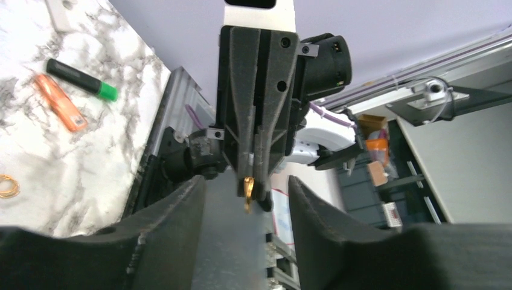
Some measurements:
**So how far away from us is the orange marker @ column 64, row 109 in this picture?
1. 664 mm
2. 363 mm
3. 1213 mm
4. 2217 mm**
2

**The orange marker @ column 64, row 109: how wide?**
25 mm

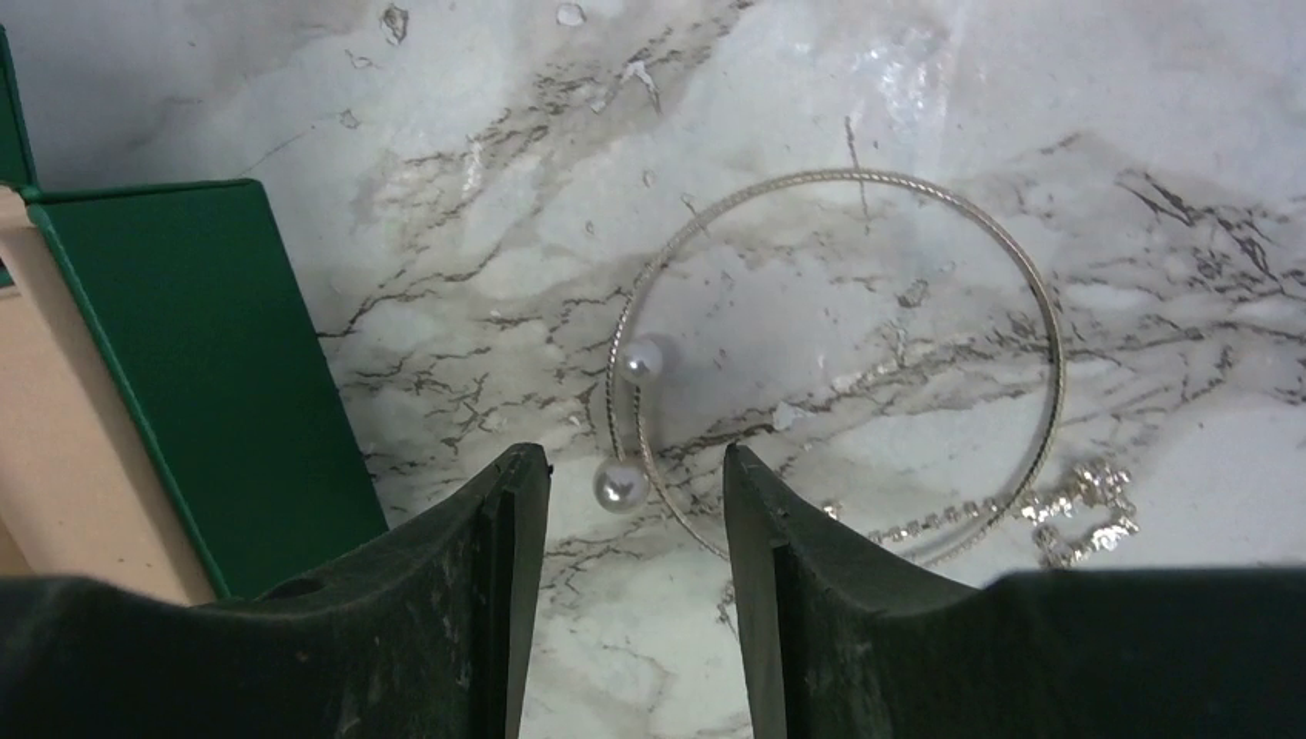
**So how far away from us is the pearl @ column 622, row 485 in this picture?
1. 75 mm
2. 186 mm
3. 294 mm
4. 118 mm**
2

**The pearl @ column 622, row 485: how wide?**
15 mm

